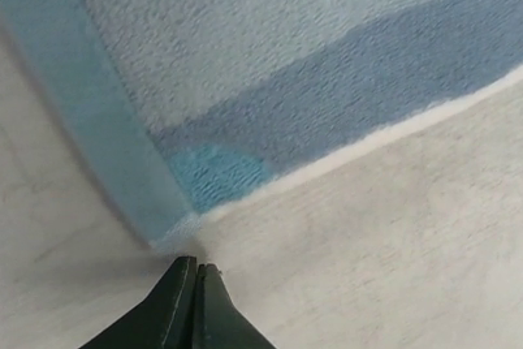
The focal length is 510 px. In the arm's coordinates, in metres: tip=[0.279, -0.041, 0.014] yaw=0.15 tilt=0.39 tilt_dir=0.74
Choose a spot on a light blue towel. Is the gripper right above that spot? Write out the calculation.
Light blue towel: at (214, 42)
Spot straight below the gripper: (193, 266)
Offset right in the picture ≈ 0.006 m
Offset up in the picture ≈ 0.067 m
Picture right, in the arm's axes = (cos(yaw), sin(yaw)) = (cos(0.15), sin(0.15)) = (0.989, 0.149)
Picture up, in the arm's axes = (-sin(yaw), cos(yaw)) = (-0.149, 0.989)
Move = offset right · picture right + offset up · picture up = 0.006 · (0.989, 0.149) + 0.067 · (-0.149, 0.989) = (-0.004, 0.067) m
New position = tip + move = (0.279, -0.041) + (-0.004, 0.067) = (0.275, 0.026) m
Distance to move = √((-0.004)² + 0.067²) = 0.067 m
Lined up (within 0.02 m)? 0.067 ≥ 0.02, so no
